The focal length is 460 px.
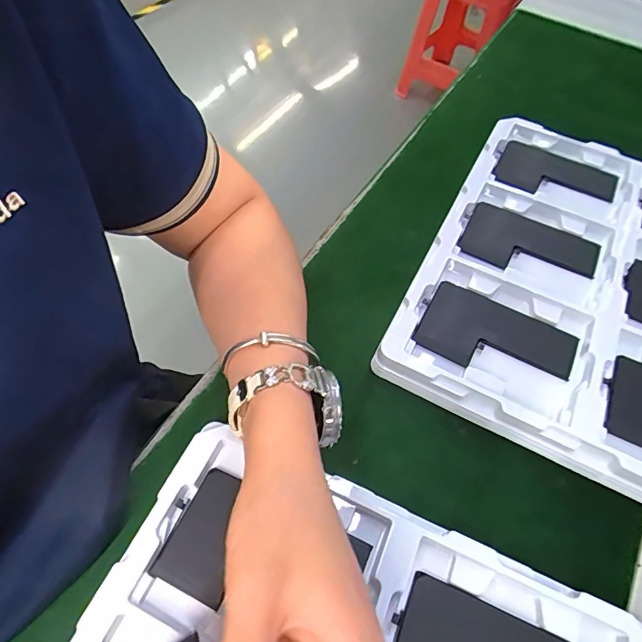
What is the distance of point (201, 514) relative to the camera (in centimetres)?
27.5

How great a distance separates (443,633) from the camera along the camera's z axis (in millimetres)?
246

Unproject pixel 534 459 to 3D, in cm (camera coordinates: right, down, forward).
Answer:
(14.5, 9.4, 31.2)

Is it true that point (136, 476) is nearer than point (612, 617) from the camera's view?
No

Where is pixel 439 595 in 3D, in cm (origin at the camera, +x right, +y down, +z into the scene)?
(6.6, 15.2, 25.5)

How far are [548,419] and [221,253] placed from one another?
0.781ft

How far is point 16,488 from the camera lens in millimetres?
240

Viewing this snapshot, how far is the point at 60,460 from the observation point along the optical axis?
257 millimetres

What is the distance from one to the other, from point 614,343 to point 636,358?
19 mm

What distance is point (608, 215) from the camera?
1.281ft

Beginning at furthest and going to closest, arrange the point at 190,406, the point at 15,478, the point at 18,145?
the point at 190,406
the point at 15,478
the point at 18,145

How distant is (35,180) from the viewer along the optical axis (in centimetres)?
19.1

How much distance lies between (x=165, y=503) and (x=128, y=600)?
50 millimetres

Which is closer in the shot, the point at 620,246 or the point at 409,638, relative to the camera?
the point at 409,638

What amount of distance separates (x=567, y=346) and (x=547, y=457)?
8.1cm

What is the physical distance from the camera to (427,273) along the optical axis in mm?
352

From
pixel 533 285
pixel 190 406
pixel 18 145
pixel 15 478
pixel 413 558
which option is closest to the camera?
pixel 18 145

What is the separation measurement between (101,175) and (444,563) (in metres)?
0.283

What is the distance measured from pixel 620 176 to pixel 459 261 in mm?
195

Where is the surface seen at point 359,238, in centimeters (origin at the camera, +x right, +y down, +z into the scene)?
(3.5, -7.4, 41.6)

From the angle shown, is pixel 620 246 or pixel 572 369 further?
pixel 620 246

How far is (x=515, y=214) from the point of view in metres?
0.402

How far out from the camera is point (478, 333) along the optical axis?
0.331 m
